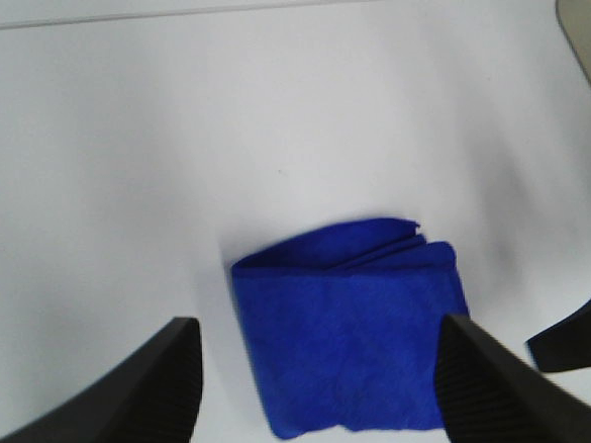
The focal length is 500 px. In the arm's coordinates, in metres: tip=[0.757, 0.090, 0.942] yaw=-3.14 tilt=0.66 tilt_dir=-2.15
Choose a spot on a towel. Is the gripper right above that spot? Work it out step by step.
Towel: pixel (352, 325)
Going straight down, the gripper lands at: (176, 323)
Error right in the image ≈ 0.110 m
Error up in the image ≈ -0.001 m
Image right, in the arm's axes = (cos(yaw), sin(yaw)) = (cos(-3.14), sin(-3.14)) = (-1.000, -0.002)
Image up, in the arm's axes = (-sin(yaw), cos(yaw)) = (0.002, -1.000)
Move = error right · image right + error up · image up = 0.110 · (-1.000, -0.002) + (-0.001) · (0.002, -1.000) = (-0.110, 0.001) m
New position = tip + move = (0.757, 0.090) + (-0.110, 0.001) = (0.647, 0.091) m
Distance to move = √((-0.110)² + 0.001²) = 0.110 m
Lined up (within 0.02 m)? 0.110 ≥ 0.02, so no
